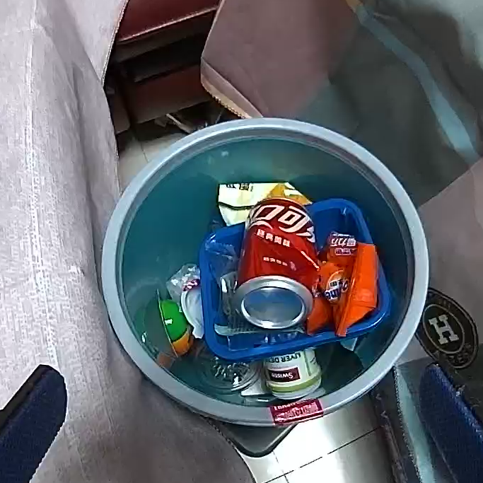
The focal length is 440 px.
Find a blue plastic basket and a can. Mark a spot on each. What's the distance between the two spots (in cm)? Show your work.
Blue plastic basket: pixel (341, 216), depth ≈ 36.7 cm
Can: pixel (294, 373), depth ≈ 39.3 cm
Difference in the image plane ≈ 14.9 cm
Depth difference = 39.3 − 36.7 = 2.6 cm
Distance = √(difference in the image plane² + depth difference²) = √(14.9² + 2.6²) = 15.1 cm
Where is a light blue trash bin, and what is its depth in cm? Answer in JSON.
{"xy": [165, 213], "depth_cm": 37.1}
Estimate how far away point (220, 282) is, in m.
0.36
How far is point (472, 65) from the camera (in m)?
0.24
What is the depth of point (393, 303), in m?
0.32
